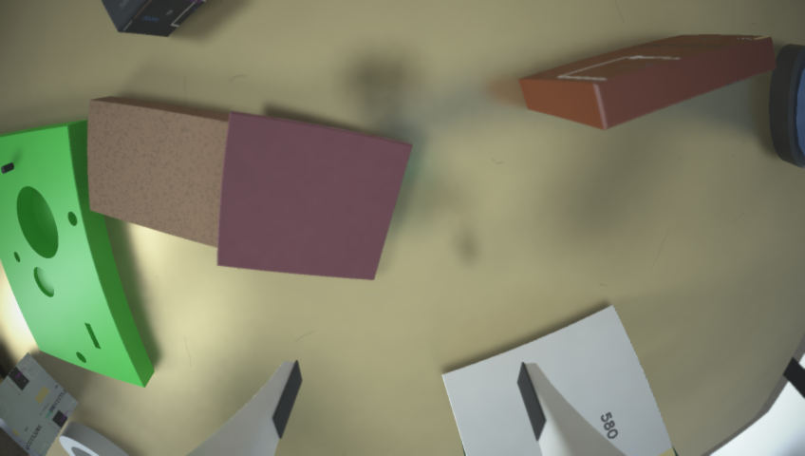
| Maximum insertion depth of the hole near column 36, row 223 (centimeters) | 1.5 cm |
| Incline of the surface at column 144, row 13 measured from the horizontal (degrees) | 90 deg |
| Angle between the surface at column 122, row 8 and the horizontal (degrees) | 0 deg |
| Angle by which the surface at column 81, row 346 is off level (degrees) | 0 deg |
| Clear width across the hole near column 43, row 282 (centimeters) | 2.2 cm |
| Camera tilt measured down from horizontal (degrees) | 66 deg |
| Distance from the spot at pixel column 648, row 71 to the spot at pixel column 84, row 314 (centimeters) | 28.8 cm |
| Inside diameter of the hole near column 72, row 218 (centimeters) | 0.8 cm |
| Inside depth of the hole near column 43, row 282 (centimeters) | 0.4 cm |
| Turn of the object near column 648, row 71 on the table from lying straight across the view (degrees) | 22 deg |
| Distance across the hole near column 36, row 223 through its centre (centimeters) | 4.5 cm |
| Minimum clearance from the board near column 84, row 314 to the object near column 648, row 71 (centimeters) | 20.3 cm |
